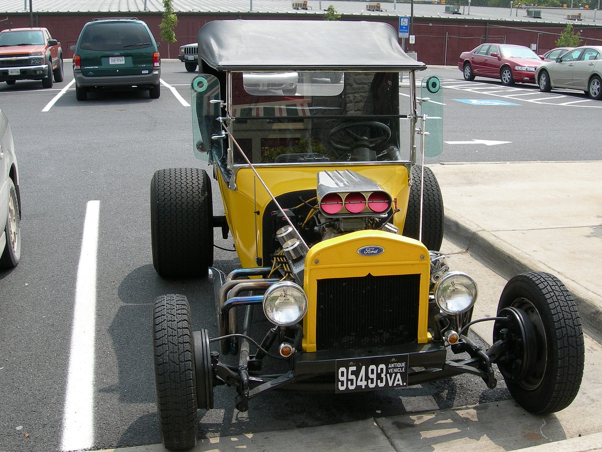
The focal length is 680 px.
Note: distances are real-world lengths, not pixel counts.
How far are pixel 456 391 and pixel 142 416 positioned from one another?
1.82m

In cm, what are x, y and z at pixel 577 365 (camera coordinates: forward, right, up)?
(343, 139, -70)

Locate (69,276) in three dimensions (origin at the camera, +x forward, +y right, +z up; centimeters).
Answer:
(572, -194, -42)

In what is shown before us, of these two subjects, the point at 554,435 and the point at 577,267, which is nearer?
the point at 554,435

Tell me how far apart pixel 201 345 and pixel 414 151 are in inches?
87.4

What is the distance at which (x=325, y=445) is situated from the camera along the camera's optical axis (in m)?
3.49

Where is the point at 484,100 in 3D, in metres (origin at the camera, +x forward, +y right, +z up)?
(17.99, 4.84, 3.30)

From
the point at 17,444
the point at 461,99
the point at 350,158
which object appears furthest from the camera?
the point at 461,99

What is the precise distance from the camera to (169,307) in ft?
11.5

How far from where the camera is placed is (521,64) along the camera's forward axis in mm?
22218

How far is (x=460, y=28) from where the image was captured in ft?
141

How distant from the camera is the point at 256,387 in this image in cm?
344

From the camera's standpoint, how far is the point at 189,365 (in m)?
3.27

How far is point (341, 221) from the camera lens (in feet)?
12.5

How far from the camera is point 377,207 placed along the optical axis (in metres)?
3.79

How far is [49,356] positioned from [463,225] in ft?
12.9

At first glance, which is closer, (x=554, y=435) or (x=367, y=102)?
(x=554, y=435)

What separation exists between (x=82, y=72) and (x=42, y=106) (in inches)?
46.6

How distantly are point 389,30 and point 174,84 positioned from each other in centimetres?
1611

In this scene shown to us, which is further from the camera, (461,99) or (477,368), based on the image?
(461,99)

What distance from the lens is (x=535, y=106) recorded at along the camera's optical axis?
16.9 m

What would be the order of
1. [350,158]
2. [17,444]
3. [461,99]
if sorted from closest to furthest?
1. [17,444]
2. [350,158]
3. [461,99]

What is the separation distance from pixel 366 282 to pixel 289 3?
153 feet
